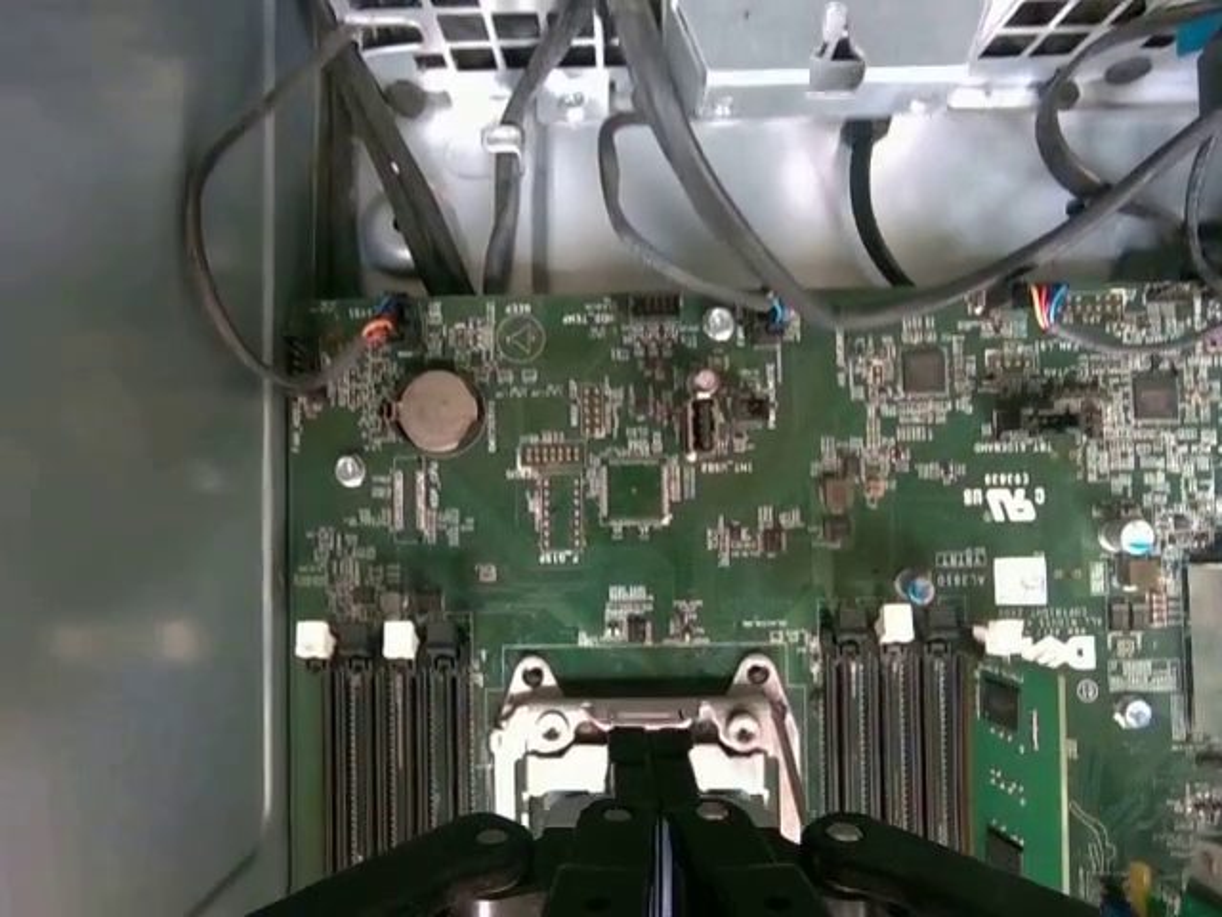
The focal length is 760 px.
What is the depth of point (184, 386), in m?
0.154
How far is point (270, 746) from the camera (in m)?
0.184
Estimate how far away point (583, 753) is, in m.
0.183
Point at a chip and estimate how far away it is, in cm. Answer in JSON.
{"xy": [1156, 390], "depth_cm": 18.9}
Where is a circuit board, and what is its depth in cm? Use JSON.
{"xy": [948, 514], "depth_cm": 18.9}
